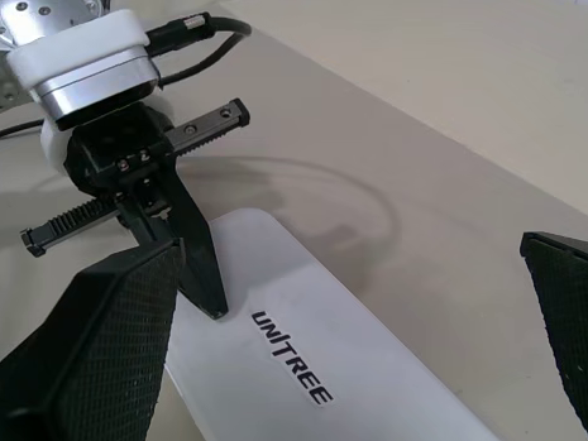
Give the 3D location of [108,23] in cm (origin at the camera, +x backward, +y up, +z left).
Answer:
(-20.1, 7.9, 7.4)

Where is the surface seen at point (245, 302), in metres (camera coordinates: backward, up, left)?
(-0.244, -0.040, 0.023)

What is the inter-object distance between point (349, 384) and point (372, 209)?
0.144 m

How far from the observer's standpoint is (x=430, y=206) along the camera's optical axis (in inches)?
12.94

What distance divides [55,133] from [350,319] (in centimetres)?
15.7

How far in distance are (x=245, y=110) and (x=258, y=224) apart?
0.229 feet

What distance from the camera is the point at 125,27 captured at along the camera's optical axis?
0.203 meters

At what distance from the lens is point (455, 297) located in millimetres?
259

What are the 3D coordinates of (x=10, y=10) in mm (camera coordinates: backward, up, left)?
(-234, 98, 132)

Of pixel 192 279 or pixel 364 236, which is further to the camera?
pixel 364 236

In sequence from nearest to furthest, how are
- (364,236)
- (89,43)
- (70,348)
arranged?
1. (70,348)
2. (89,43)
3. (364,236)

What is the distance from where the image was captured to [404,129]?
0.412m

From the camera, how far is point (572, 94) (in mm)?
452

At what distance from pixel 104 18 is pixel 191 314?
13.3 centimetres

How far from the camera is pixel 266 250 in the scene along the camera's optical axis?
0.274m

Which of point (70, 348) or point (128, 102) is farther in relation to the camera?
point (128, 102)

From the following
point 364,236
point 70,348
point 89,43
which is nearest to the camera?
point 70,348

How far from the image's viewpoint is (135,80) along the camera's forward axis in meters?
0.204

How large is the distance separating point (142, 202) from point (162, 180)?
1.5 cm

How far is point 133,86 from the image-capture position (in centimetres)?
20.4

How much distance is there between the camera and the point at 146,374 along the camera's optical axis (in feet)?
0.270

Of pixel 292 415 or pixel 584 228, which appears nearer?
pixel 292 415
